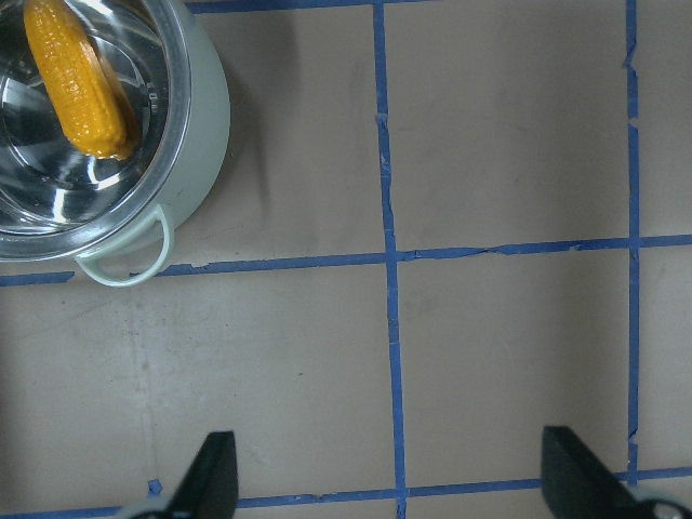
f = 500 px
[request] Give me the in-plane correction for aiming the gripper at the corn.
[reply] Left: 213 mm / up: 171 mm
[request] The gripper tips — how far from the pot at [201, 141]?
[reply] 275 mm
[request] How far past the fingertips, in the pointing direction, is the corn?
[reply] 231 mm
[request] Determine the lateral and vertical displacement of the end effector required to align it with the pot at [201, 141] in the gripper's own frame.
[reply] Left: 119 mm / up: 125 mm
